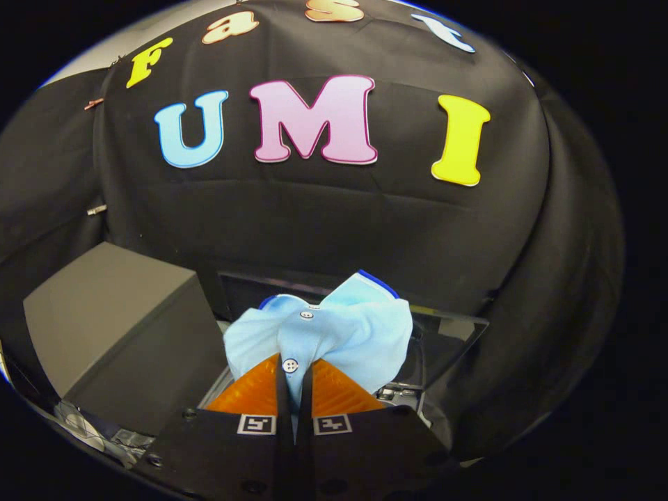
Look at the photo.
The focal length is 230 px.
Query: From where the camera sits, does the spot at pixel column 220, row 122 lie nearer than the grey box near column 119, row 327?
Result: No
